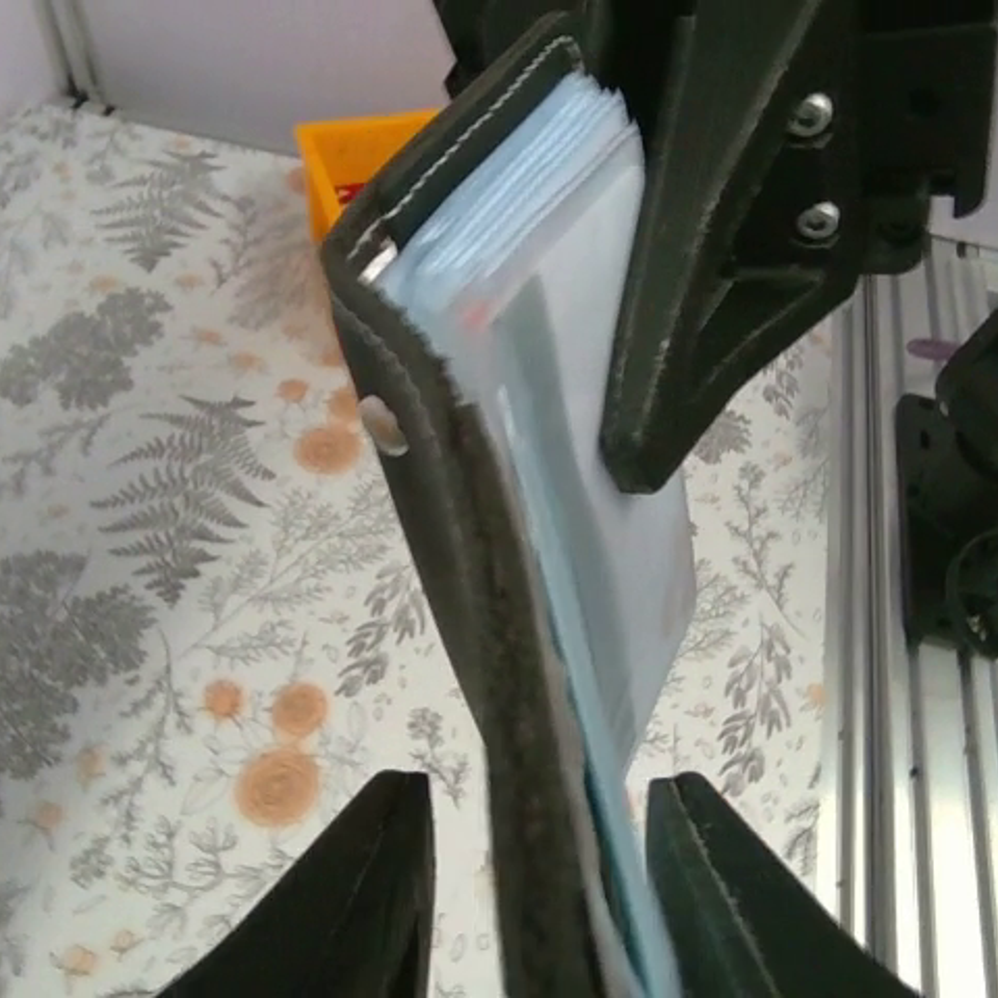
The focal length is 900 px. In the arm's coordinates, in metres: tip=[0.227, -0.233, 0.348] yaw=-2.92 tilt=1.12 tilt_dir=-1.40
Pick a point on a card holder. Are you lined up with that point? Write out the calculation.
Card holder: pixel (452, 489)
Going straight down, the gripper lands at: (542, 821)
Error right in the image ≈ -0.010 m
Error up in the image ≈ 0.019 m
Image right, in the arm's axes = (cos(yaw), sin(yaw)) = (cos(-2.92), sin(-2.92)) = (-0.976, -0.220)
Image up, in the arm's axes = (-sin(yaw), cos(yaw)) = (0.220, -0.976)
Move = error right × image right + error up × image up = -0.010 × (-0.976, -0.220) + 0.019 × (0.220, -0.976) = (0.014, -0.016) m
New position = tip + move = (0.227, -0.233) + (0.014, -0.016) = (0.241, -0.249) m
Length of the move = √(0.014² + (-0.016)²) = 0.021 m
Lined up (within 0.02 m)? 0.021 ≥ 0.02, so no
